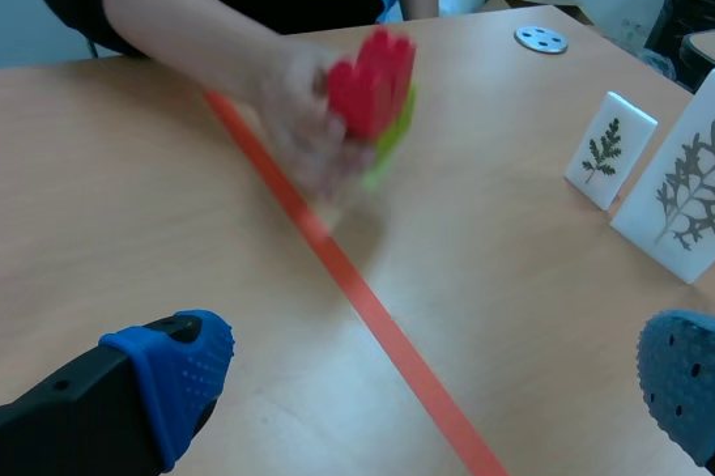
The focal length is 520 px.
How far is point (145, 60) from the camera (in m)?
0.504
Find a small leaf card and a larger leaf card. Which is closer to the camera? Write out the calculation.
Small leaf card: pixel (611, 151), depth ~ 46.2 cm
Larger leaf card: pixel (709, 178), depth ~ 39.5 cm
Depths: 39.5 < 46.2
Answer: larger leaf card
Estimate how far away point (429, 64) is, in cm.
59.0
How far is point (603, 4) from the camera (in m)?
2.114
